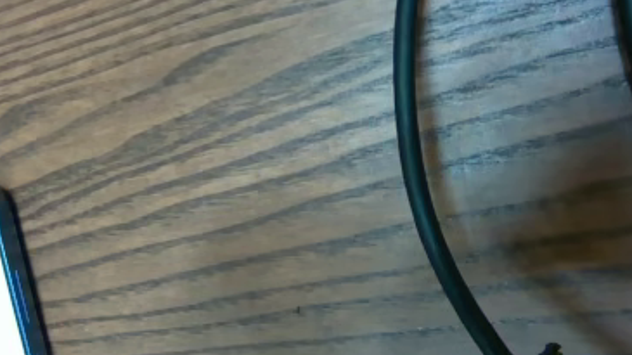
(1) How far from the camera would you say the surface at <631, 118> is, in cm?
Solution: 12.3 centimeters
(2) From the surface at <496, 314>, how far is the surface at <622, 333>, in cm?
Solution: 2.5 centimeters
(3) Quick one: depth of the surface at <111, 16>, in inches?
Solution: 6.4 inches
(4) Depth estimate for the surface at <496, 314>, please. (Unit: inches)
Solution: 5.3 inches
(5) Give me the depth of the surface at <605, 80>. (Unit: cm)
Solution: 12.3 centimeters
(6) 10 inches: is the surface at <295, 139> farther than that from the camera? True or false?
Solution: false
